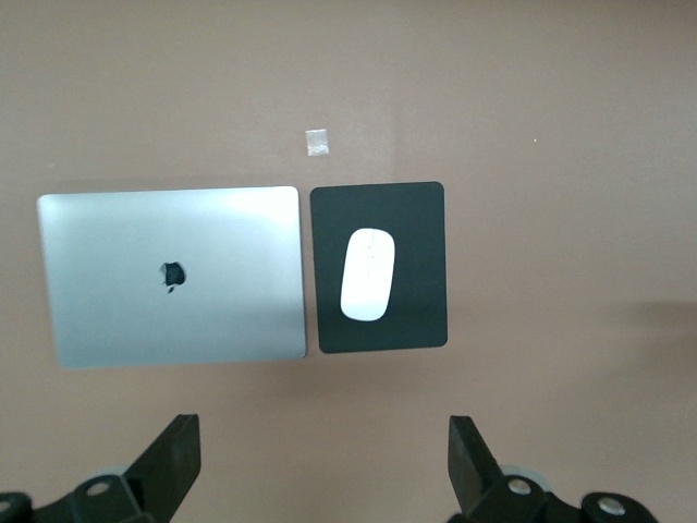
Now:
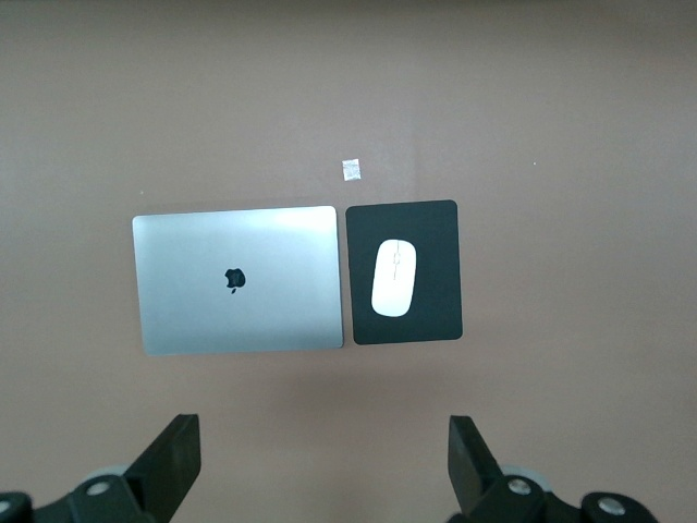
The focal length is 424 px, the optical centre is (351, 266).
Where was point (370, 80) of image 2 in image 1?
[341, 31]
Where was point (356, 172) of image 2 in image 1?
[323, 146]
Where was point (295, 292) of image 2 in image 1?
[248, 291]
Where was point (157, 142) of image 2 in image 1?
[69, 100]
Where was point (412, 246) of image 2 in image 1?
[390, 237]
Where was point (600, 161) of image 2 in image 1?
[609, 140]
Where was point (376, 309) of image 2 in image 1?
[346, 312]
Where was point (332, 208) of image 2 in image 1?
[294, 189]
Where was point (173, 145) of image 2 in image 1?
[91, 105]
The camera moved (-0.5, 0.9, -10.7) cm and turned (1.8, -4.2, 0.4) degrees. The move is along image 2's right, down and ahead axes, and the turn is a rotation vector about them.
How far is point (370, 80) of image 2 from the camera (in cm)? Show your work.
Match in image 1: (341, 31)
Lens distortion: small
Without the rotation = (341, 31) rotated by (-1.8, 4.2, -0.4) degrees = (370, 48)
Parallax in y = 48 - 80 = -32 px
Pixels from centre = 48 - 266 = -218 px
Depth = (focal length × move down - pixels from centre × move ahead) / parallax = (424 × 0.9 - (-218) × (-10.7)) / (-32) = (381.6 - 2332.6) / (-32) = -1951 / (-32) = 61.0 cm
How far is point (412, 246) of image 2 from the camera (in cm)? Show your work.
Match in image 1: (390, 237)
Lens distortion: small
Without the rotation = (390, 237) rotated by (-1.8, 4.2, -0.4) degrees = (421, 250)
Parallax in x = 421 - 412 = 9 px, too small to triangulate
Depth by eye ≈ 62.1 cm
